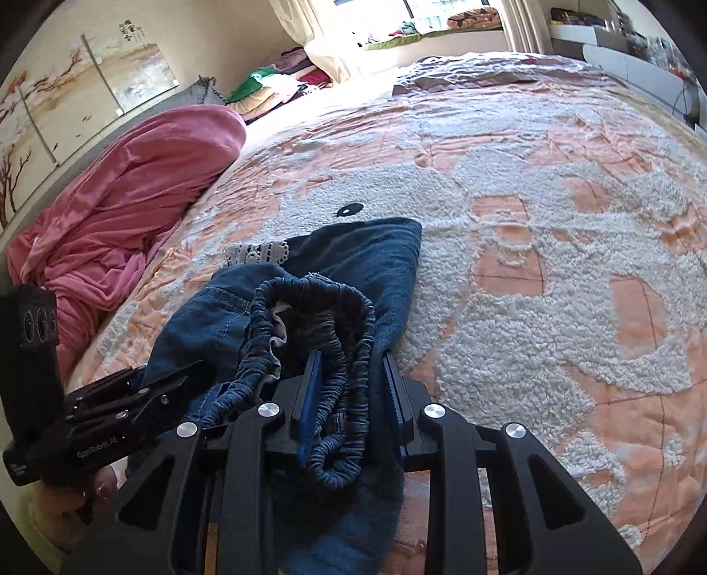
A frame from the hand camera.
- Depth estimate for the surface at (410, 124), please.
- 15.5 in
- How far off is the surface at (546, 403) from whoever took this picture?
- 3.8 in
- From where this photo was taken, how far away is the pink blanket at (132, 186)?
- 20.0 in
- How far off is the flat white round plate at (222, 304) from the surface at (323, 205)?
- not in this picture
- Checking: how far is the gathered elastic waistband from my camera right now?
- 4.6 in
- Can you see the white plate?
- no
